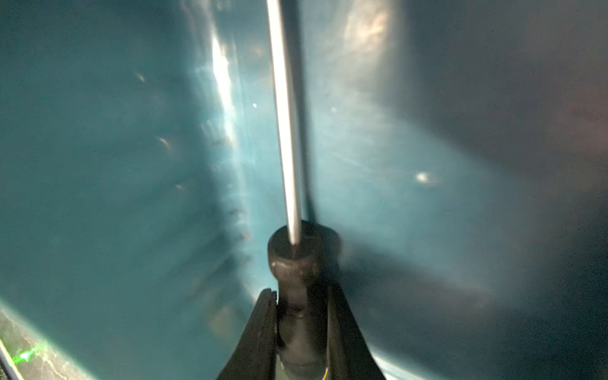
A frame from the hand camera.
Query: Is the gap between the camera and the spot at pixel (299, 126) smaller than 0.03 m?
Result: no
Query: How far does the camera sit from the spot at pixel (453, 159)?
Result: That's 0.053 m.
